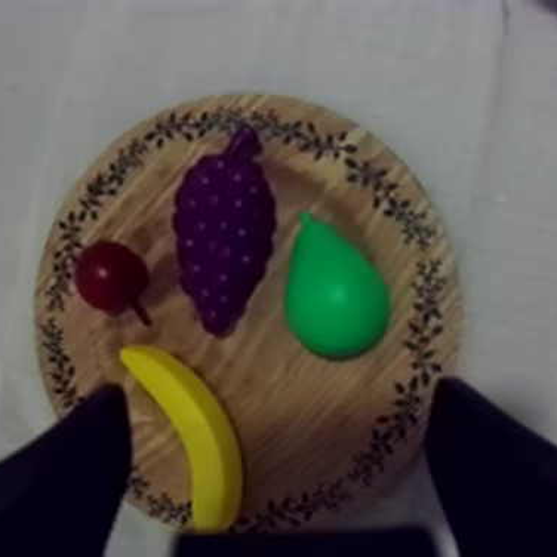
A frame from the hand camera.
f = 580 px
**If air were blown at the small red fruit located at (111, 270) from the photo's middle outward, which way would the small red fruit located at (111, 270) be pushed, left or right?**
left

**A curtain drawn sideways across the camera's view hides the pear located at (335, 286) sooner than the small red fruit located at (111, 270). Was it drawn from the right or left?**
right

